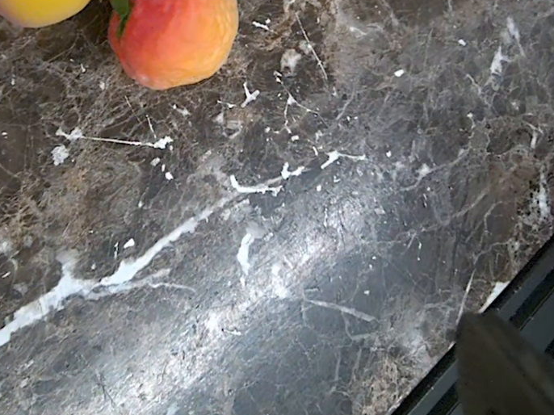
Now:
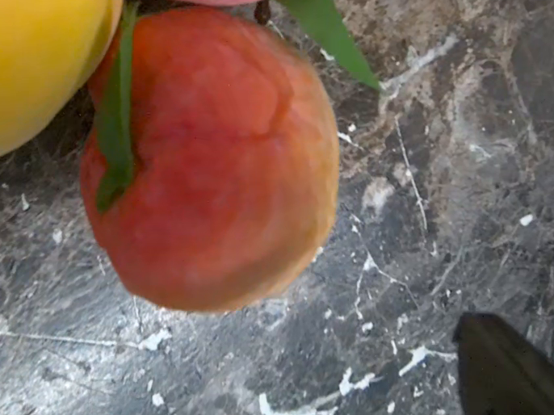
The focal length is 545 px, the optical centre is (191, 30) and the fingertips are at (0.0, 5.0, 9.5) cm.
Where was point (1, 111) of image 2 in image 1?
out of view
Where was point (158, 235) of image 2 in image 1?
[142, 29]
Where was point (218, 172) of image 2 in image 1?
out of view
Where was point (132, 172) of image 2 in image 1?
[129, 8]
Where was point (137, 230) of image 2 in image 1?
[133, 30]
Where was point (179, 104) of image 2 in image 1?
out of view
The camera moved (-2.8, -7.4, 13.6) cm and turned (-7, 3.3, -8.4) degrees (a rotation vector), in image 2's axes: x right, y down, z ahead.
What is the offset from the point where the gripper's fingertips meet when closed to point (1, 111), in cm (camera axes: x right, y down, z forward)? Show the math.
Same point in image 1: out of view, so can't triangulate
Depth by eye ≈ 10.1 cm
Right of the camera = (x − centre x) × depth / focal length = (1 − 191) × 10.1 / 545 = -3.5 cm
Down from the camera = (y − centre y) × depth / focal length = (111 − 30) × 10.1 / 545 = 1.5 cm
From the fingertips = (right, down, depth) − fingertips = (-3.5, 1.5, 10.1) − (0.0, 5.0, 9.5) = (-3.5, -3.5, 0.6) cm
Between the fingers? no
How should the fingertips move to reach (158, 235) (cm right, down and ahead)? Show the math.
Same point in image 1: (142, 29)
Lens distortion: small
With the camera's turn undone = (142, 29) rotated by (7, -3.3, 8.4) degrees = (115, -48)
Shift in y = -48 − 235 = -283 px
Pixels from centre = -48 − 30 = -78 px
Depth = (focal length × move down − pixels from centre × move ahead) / shift = (545 × (-7.4) − (-78) × 13.6) / (-283) = (-4033 − (-1060.8)) / (-283) = -2972.2 / (-283) = 10.5 cm
Right of the camera ≈ -0.6 cm
Down from the camera ≈ 3.7 cm
From the fingertips = (right, down, depth) − fingertips = (-0.6, 3.7, 10.5) − (0.0, 5.0, 9.5) = (-0.6, -1.3, 1.0) cm
Between the fingers? maybe
